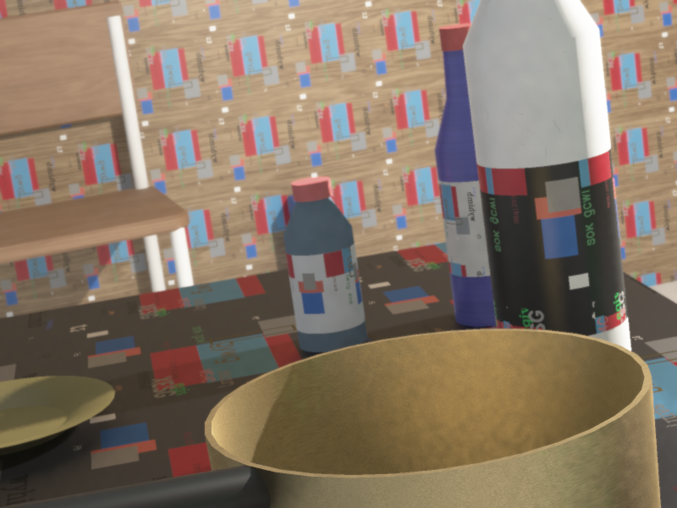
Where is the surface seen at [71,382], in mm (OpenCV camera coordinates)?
(-200, 96, 1181)

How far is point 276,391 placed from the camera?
0.773 meters

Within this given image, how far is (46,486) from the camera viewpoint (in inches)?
39.44

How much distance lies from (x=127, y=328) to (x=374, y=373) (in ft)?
2.011

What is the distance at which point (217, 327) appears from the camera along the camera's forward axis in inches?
52.68

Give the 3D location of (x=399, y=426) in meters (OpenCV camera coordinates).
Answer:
(0.032, 0.088, 0.808)

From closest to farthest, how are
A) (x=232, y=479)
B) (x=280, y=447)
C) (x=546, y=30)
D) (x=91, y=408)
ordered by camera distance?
(x=232, y=479) → (x=280, y=447) → (x=546, y=30) → (x=91, y=408)

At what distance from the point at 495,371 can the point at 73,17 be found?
2.547m

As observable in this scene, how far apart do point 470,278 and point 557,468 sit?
605 mm

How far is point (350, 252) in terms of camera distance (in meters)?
1.213

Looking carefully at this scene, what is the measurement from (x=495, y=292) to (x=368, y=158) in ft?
8.061

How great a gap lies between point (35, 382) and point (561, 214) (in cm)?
43.6

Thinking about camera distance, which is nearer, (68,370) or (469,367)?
(469,367)

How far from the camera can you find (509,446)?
80.1 centimetres

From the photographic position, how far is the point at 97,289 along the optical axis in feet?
11.067

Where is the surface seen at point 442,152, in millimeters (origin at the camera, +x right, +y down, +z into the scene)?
(80, -78, 1209)

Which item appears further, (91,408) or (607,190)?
(91,408)

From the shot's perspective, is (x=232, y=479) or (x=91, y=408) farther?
(x=91, y=408)

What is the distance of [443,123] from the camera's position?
121.2 cm

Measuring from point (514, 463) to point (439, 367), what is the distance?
0.192 meters

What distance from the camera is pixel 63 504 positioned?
586 millimetres

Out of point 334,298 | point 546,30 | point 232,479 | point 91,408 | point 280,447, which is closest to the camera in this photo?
point 232,479

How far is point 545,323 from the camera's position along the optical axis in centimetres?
102.1
